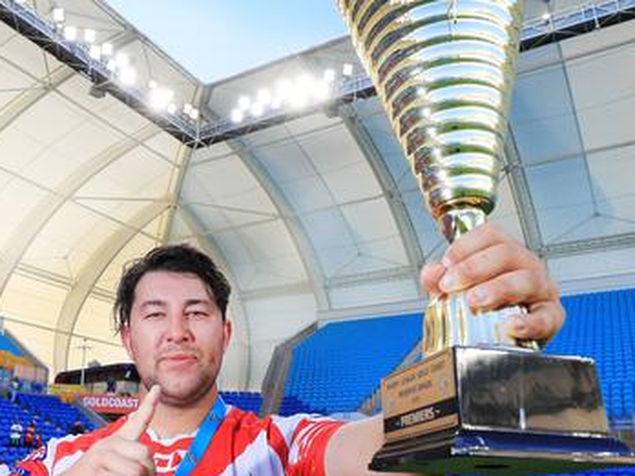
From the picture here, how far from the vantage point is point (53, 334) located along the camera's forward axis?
27317mm

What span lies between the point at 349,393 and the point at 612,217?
35.4 ft

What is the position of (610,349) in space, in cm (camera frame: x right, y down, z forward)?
(912, 356, 2122)

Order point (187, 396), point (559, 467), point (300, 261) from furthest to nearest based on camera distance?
1. point (300, 261)
2. point (187, 396)
3. point (559, 467)

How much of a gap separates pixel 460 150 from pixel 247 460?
883 millimetres

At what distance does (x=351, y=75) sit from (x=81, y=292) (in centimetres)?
1576

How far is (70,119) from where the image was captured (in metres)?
20.0

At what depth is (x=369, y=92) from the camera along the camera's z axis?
18135 mm

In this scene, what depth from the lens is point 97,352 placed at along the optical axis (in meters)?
29.1

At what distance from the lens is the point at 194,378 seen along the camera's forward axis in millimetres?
1434

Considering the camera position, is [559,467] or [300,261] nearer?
[559,467]

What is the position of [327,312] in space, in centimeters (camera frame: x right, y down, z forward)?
(36, 324, 2745)

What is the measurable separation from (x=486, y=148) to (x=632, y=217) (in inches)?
938

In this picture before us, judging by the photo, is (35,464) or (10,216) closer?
(35,464)

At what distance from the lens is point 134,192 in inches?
959

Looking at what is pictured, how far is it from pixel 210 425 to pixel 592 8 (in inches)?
660

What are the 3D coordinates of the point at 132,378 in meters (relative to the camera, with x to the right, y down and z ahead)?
(-8.09, 6.13, 26.62)

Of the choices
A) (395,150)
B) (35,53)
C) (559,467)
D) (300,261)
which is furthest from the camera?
(300,261)

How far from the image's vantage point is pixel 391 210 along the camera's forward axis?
23545 mm

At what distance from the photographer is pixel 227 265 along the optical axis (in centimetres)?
2826

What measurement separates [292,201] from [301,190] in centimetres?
67

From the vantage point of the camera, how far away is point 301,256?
26.1 metres
